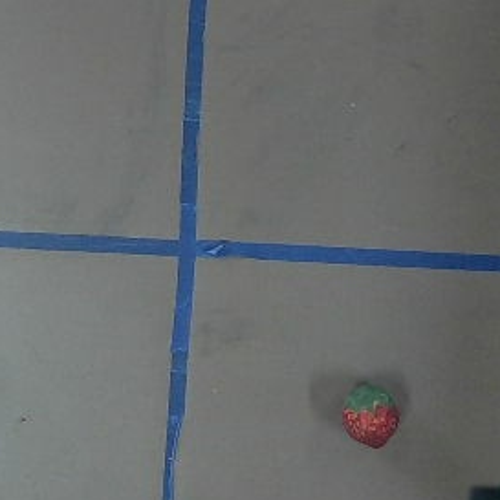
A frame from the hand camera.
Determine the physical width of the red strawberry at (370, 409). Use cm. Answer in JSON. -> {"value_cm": 3.1}
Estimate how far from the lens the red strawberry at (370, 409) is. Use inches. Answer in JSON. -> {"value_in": 18.9}
